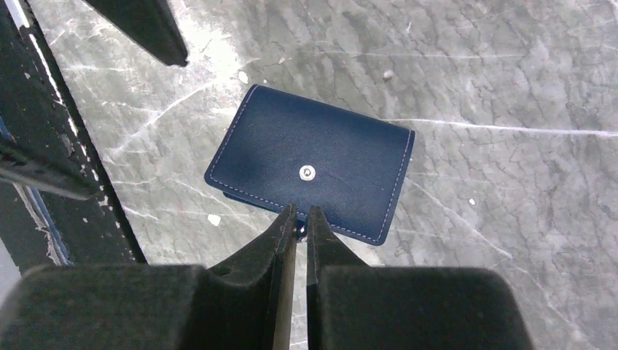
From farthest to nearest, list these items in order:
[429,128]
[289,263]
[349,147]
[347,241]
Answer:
[347,241] → [429,128] → [349,147] → [289,263]

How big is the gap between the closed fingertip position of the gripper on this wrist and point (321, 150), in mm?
45

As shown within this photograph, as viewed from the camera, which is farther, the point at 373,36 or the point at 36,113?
the point at 36,113

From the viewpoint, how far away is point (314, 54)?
20.2cm

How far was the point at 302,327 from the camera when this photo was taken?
0.181 ft

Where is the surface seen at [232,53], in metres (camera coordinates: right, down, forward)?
(-0.055, -0.080, 0.211)

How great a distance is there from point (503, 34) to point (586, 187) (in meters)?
0.106

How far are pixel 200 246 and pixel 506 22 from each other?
0.255 meters

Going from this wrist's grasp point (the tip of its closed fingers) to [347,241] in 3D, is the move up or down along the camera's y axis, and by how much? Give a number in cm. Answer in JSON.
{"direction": "down", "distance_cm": 3.0}

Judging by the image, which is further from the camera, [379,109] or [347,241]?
[347,241]

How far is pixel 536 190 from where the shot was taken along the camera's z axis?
19.7 centimetres

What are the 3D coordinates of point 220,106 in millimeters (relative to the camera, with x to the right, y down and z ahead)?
(-65, -47, 220)

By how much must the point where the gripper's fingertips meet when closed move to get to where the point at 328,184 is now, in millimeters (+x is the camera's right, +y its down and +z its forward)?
(13, -12, 25)

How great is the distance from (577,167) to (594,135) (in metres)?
0.020

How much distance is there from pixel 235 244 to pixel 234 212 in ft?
0.085

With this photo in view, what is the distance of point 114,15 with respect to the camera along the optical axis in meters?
0.122

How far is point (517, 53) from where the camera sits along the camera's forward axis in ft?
0.601

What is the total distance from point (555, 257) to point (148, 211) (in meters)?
0.292

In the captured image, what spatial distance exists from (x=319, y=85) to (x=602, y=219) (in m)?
0.196

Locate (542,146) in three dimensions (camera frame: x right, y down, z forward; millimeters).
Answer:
(139, -16, 191)

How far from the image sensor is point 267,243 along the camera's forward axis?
0.313 ft

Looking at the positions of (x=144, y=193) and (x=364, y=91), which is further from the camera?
(x=144, y=193)

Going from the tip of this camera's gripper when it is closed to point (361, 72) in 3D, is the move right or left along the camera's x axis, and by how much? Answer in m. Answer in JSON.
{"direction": "right", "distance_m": 0.036}

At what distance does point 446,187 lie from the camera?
206 millimetres

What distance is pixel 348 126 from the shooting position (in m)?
0.184

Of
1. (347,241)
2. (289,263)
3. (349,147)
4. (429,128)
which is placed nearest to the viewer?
(289,263)

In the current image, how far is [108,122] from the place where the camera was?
237 mm
